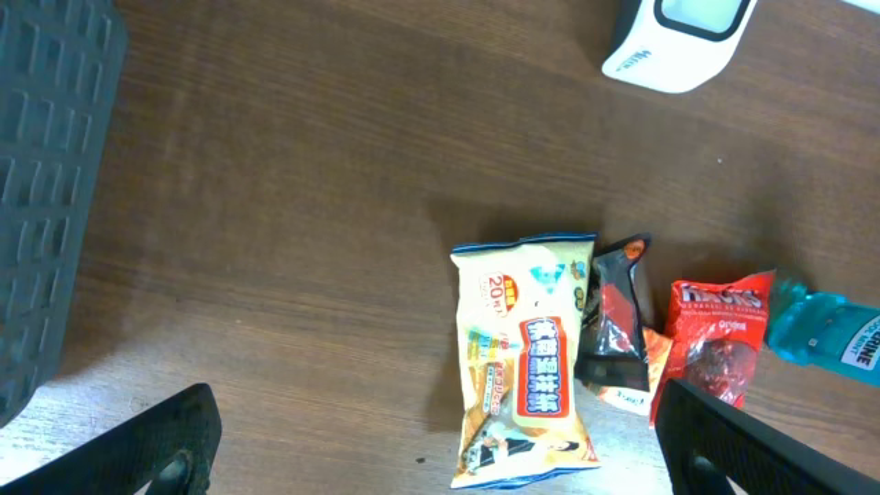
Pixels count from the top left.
end effector lateral offset to the red snack packet: right by 24.8 cm
TCP to the red snack packet along tool axis: 25.9 cm
